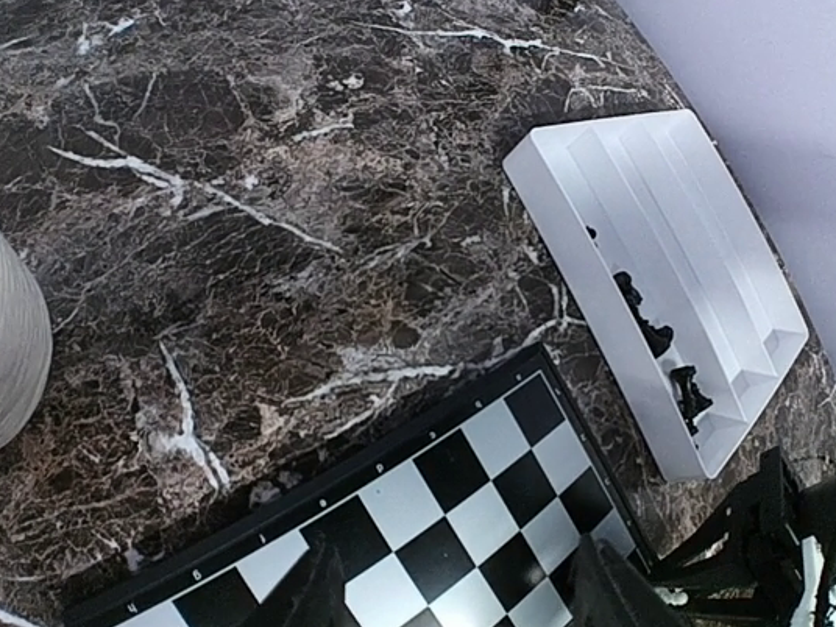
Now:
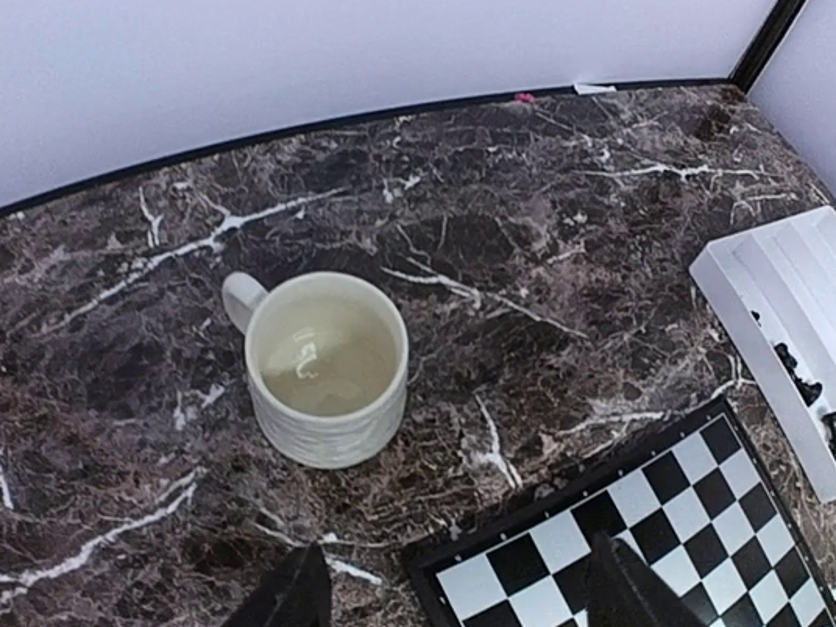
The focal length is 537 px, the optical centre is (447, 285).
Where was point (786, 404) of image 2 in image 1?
[626, 353]
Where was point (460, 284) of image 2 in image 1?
[157, 169]
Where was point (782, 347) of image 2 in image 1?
[624, 276]
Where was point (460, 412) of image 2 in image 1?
[136, 370]
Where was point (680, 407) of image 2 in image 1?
[478, 359]
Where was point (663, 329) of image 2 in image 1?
[458, 244]
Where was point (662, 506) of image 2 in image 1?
[445, 514]
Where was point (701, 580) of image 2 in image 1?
[506, 615]
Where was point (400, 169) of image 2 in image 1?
[110, 9]
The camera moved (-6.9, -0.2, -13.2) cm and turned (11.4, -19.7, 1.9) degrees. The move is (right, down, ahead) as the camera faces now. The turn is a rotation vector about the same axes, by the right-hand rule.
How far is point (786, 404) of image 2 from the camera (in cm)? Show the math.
Match in image 1: (626, 353)
Lens distortion: too large to triangulate
Estimated depth ≈ 39.0 cm
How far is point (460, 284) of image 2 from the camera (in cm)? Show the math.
Match in image 1: (157, 169)
Lens distortion: too large to triangulate
Estimated depth ≈ 42.2 cm
